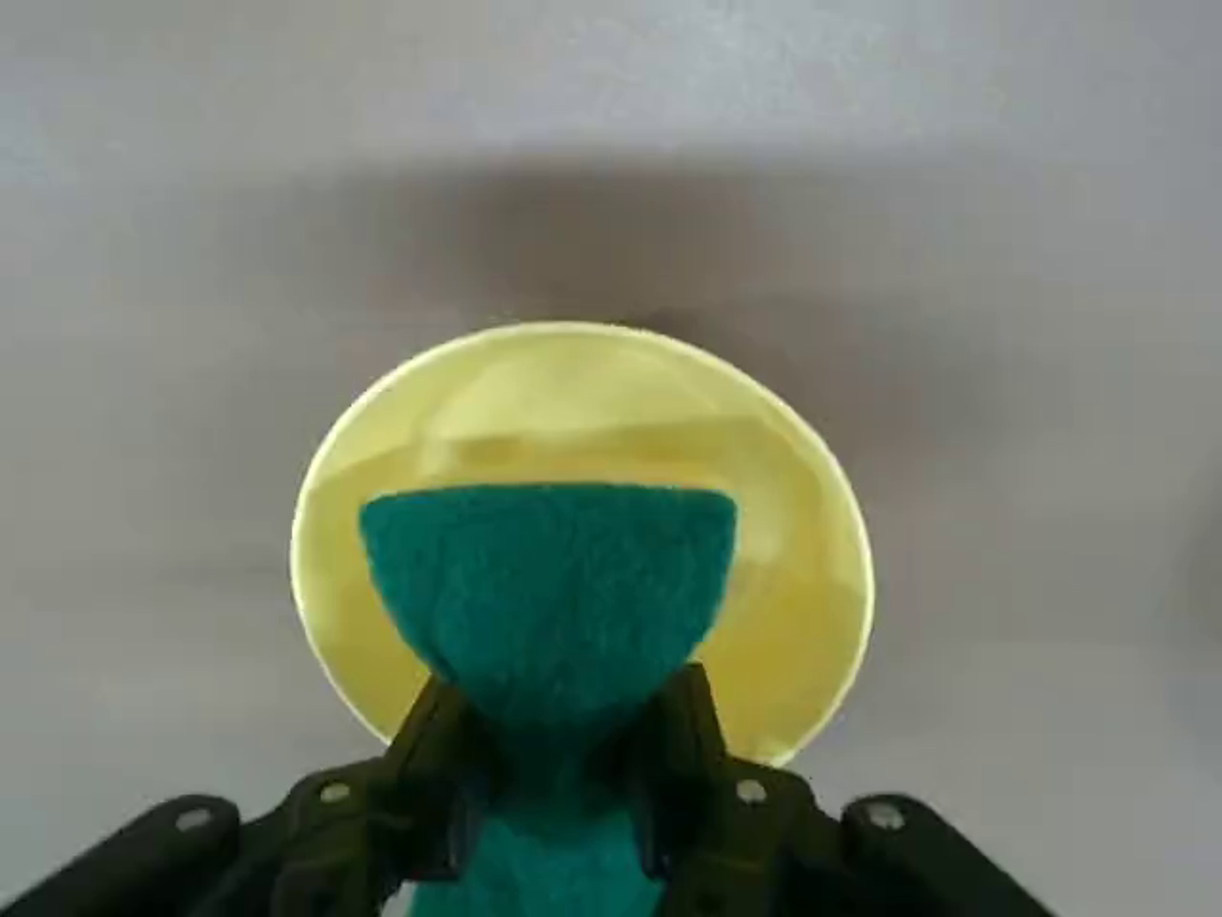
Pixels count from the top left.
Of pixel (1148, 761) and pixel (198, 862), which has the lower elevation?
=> pixel (1148, 761)
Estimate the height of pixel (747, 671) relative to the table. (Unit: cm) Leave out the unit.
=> 2.3
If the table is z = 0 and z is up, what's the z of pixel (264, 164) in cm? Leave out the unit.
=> 0.0
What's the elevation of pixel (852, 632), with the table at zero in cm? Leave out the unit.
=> 4.3
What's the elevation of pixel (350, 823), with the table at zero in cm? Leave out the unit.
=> 10.5
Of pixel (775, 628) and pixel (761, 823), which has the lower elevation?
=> pixel (775, 628)
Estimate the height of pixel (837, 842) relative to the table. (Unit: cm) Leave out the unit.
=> 10.0
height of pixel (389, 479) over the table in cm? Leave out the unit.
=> 2.1
